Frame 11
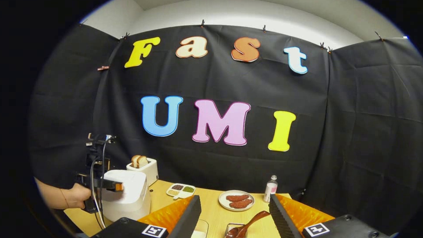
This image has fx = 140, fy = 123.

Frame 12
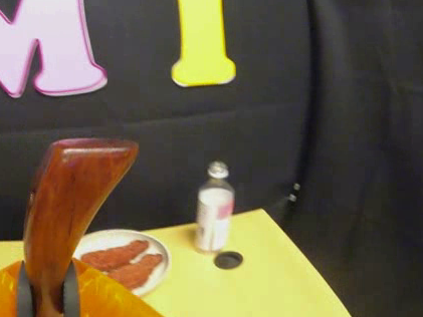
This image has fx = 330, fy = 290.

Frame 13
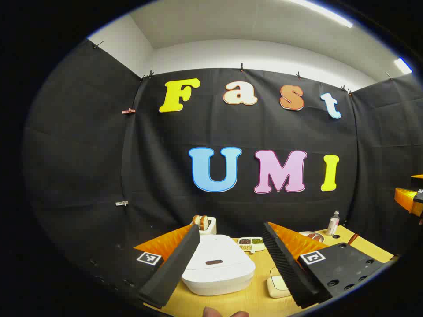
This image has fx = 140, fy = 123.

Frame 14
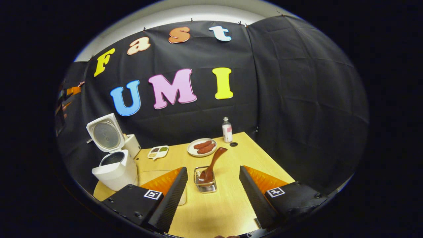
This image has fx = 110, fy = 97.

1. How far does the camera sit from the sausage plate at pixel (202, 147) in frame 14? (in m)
Roughly 0.678 metres.
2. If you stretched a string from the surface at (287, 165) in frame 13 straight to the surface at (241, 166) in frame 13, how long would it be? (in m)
approx 0.299 metres
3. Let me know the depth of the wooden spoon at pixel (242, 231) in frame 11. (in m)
0.318 metres from the camera.
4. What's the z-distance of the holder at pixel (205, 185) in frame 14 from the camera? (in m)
Roughly 0.310 metres.
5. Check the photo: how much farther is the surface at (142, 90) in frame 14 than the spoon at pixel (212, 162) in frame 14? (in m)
by 0.335 metres
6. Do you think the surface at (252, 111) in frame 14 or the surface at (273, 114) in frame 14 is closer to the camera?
The surface at (273, 114) in frame 14 is in front.
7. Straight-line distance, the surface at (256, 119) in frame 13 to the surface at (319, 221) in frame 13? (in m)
Somewhere around 0.980 metres.
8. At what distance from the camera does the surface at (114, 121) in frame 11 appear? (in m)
About 0.933 metres from the camera.
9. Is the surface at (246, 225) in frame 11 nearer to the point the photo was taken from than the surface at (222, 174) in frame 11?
Yes
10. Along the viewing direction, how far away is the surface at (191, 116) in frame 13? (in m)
Roughly 0.922 metres.
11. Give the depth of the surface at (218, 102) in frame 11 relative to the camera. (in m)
0.907 metres or so.
